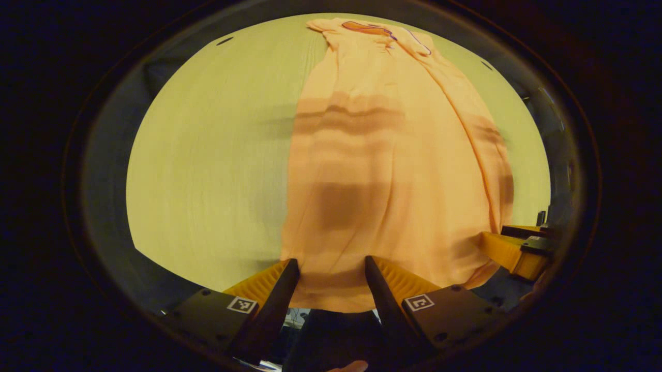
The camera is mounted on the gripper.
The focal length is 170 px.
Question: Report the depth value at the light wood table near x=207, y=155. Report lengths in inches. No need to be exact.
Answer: Approx. 6 in

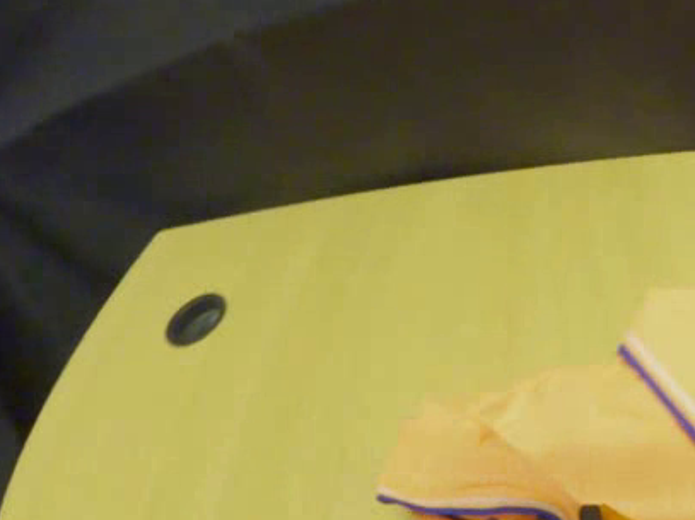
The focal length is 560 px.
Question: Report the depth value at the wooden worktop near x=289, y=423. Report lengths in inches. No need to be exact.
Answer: Approx. 12 in

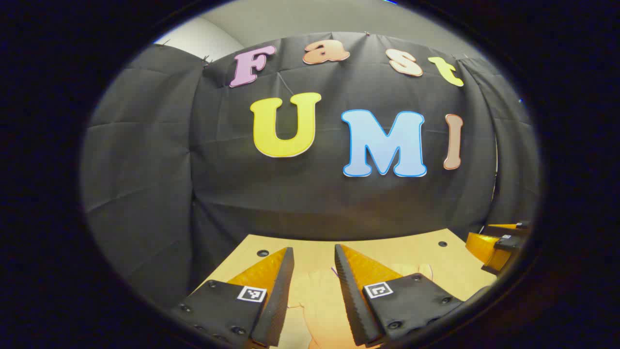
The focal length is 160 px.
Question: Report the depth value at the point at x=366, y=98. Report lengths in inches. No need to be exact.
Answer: Approx. 27 in

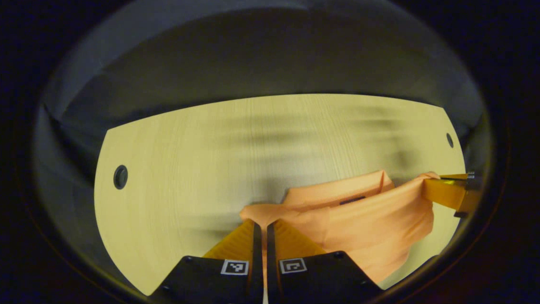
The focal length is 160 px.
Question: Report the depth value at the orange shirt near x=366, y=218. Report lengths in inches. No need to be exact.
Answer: Approx. 7 in

